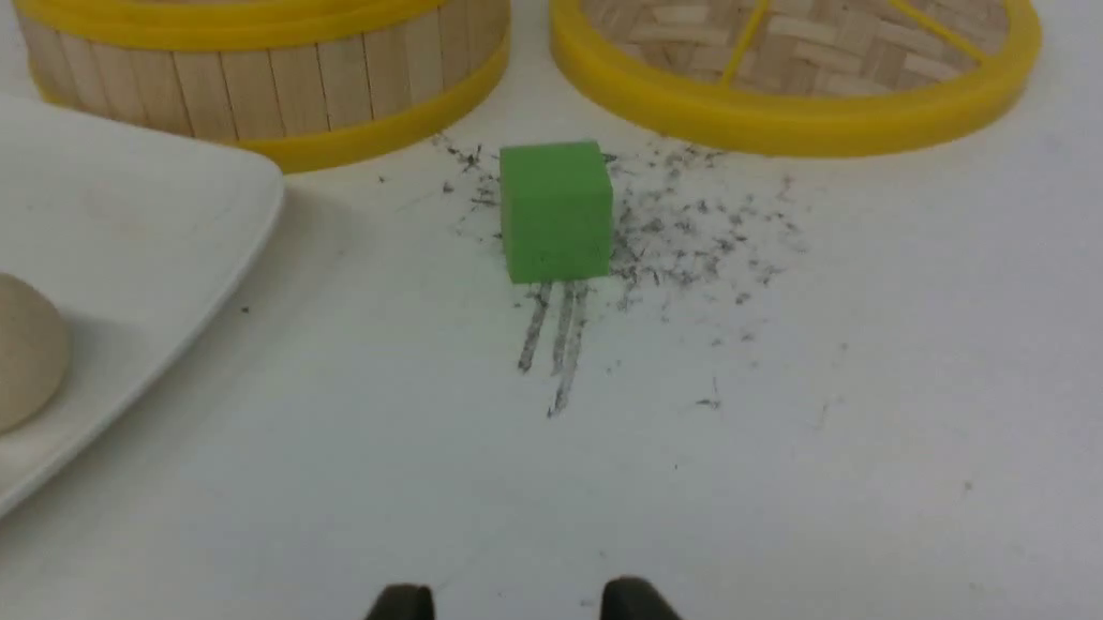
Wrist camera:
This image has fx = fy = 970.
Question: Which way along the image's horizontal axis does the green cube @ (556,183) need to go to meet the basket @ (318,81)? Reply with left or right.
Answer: Left

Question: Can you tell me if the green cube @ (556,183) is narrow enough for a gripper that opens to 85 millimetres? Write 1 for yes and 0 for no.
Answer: 1

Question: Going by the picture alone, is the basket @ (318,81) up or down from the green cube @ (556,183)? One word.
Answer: Up

